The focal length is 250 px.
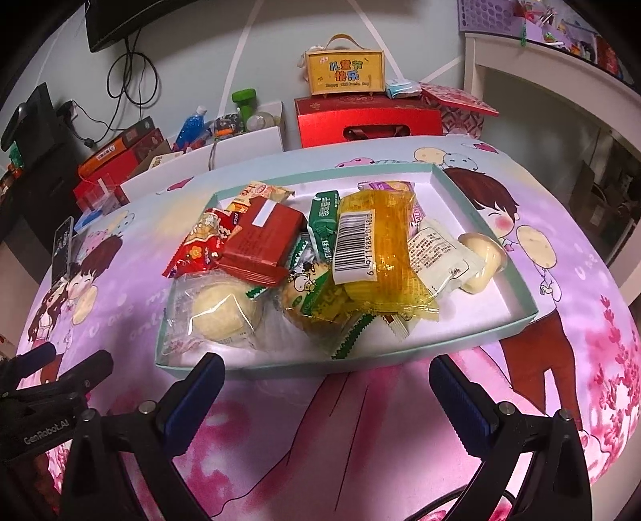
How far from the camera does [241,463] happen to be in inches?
4.94

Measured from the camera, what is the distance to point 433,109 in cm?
42.4

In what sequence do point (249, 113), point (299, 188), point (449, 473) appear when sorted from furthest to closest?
point (249, 113), point (299, 188), point (449, 473)

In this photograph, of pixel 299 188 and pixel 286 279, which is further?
pixel 299 188

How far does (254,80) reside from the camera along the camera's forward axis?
516mm

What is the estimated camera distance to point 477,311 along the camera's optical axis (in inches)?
6.70

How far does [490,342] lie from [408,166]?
0.230 m

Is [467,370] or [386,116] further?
[386,116]

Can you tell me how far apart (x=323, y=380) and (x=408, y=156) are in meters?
0.345

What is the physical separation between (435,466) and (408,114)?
58.9 centimetres

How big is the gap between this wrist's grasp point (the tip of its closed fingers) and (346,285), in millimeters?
38

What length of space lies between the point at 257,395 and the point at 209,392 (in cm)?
7.9

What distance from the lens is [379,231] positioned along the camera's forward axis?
13.8 centimetres

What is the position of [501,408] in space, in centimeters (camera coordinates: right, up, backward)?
(5.9, -4.2, -5.9)

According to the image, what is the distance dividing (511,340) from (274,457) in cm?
19.1

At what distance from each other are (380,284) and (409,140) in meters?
0.380

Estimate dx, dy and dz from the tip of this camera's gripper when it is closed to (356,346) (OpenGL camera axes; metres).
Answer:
(0.022, -0.008, -0.041)

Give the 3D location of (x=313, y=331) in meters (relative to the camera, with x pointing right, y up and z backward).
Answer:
(-0.008, -0.033, -0.166)

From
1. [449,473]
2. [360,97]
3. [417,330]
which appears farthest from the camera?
[360,97]

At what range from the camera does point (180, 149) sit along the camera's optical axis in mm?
544

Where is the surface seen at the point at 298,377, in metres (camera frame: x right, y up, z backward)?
(-0.018, -0.065, -0.161)

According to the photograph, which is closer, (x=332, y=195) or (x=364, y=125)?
(x=332, y=195)

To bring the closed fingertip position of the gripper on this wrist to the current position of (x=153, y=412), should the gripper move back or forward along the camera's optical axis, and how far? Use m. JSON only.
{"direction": "back", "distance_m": 0.072}

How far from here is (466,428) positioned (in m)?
0.065

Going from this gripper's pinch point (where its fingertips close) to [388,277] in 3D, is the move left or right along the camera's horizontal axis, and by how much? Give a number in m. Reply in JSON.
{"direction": "right", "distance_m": 0.033}

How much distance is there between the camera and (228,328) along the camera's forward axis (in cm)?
15.7

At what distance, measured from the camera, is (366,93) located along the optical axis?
520 millimetres
